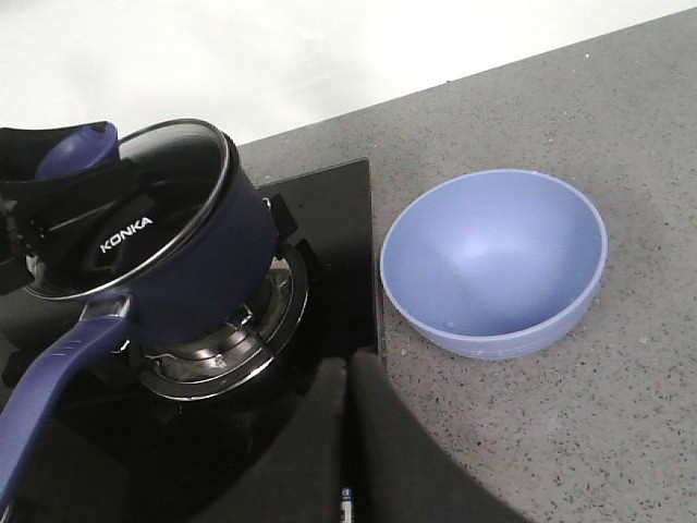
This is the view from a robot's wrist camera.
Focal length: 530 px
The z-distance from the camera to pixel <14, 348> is 57 centimetres.
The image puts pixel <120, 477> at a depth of 42 centimetres.
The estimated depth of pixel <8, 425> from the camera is 27 centimetres.
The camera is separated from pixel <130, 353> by 49 centimetres.
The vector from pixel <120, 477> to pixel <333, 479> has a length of 42 centimetres.
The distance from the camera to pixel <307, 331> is 45 centimetres.
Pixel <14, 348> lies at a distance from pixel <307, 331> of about 34 centimetres.
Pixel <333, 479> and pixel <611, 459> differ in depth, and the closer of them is pixel <333, 479>.
